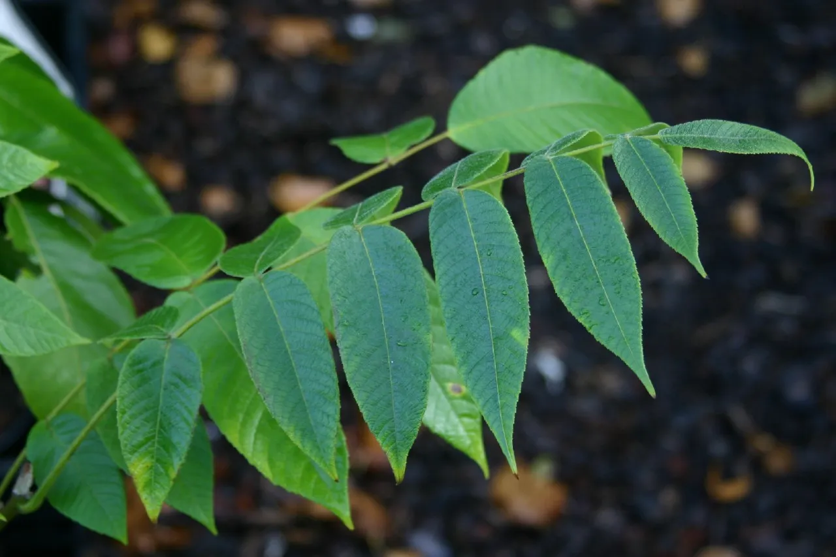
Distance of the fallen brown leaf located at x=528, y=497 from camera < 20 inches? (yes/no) No.
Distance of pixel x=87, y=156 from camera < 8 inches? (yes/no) No.
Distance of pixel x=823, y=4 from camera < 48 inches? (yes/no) Yes.
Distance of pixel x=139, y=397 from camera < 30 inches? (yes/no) Yes.
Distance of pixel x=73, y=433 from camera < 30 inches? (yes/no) Yes.
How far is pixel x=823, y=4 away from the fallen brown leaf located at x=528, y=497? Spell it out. Eighteen inches.
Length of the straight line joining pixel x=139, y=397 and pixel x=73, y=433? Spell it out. Two inches.
